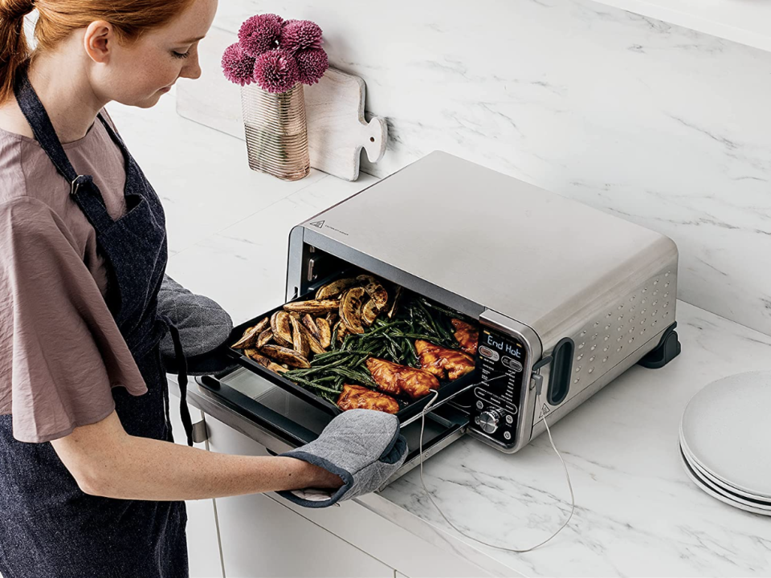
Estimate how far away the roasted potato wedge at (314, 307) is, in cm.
271.5
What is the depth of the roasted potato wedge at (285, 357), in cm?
261.7
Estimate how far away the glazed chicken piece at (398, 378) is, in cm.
258.8
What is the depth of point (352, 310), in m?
2.72
